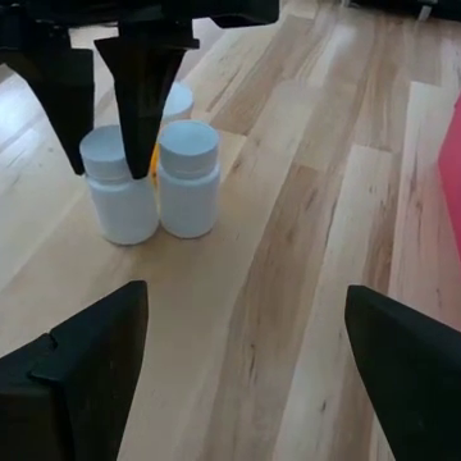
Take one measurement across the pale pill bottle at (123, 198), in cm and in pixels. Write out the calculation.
Actual size ~ 7.7 cm
Edge pixels: (103, 127), (137, 243)
Size in the image = sqrt((137 - 103)**2 + (243 - 127)**2) = 121 px
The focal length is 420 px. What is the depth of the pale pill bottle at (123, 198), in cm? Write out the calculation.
Distance = focal length * actual size / size in the image = 420 * 7.7 / 121 = 26.7 cm
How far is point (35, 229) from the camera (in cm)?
28.2
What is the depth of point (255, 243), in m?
0.285
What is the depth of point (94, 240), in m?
0.280
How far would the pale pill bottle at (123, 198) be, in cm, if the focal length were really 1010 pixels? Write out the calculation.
Distance = focal length * actual size / size in the image = 1010 * 7.7 / 121 = 64.3 cm
